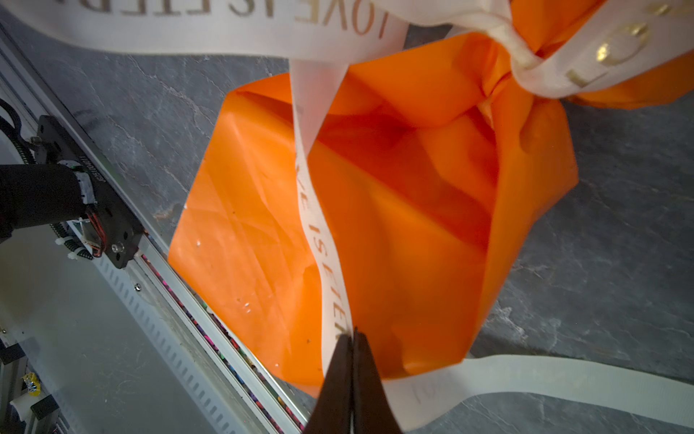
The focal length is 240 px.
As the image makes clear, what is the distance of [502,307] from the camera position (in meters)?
0.153

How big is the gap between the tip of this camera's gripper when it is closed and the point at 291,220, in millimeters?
54

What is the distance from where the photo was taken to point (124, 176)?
276mm

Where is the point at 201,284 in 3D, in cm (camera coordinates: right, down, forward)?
(-7.1, 3.4, 11.6)

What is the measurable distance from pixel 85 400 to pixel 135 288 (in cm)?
29.9

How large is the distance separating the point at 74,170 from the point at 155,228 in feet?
0.389

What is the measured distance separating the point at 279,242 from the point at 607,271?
0.566 ft

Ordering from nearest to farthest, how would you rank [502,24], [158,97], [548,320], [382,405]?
1. [382,405]
2. [502,24]
3. [548,320]
4. [158,97]

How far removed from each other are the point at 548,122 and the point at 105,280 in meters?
0.480

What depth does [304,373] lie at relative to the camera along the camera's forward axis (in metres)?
0.118

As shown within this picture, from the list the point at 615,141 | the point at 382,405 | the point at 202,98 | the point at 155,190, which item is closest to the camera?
the point at 382,405

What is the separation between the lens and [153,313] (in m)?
0.299

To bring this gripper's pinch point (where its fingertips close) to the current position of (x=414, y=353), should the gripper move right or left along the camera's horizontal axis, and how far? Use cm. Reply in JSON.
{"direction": "right", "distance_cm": 2.4}

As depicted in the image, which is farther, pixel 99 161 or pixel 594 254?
pixel 99 161

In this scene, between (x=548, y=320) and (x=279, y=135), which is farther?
(x=548, y=320)

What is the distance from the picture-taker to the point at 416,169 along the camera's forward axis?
0.354 ft

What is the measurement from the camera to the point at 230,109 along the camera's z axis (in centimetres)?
9.4

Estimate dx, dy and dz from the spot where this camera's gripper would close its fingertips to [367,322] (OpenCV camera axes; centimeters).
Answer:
(0.8, -0.9, 0.1)

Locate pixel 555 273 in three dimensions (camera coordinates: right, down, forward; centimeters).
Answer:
(11.7, 3.4, 14.0)

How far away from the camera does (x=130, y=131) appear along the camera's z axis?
10.16 inches

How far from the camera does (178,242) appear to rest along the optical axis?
0.364 feet

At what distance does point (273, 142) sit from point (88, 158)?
35.3 cm

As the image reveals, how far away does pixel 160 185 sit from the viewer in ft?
0.837

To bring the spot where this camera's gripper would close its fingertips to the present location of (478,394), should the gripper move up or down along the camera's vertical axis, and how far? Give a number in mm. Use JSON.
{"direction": "down", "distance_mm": 69}

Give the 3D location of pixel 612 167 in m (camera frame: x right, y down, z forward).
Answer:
(0.133, -0.020, 0.123)

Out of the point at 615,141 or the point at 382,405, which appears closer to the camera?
the point at 382,405

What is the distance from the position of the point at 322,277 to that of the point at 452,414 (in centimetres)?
16.1
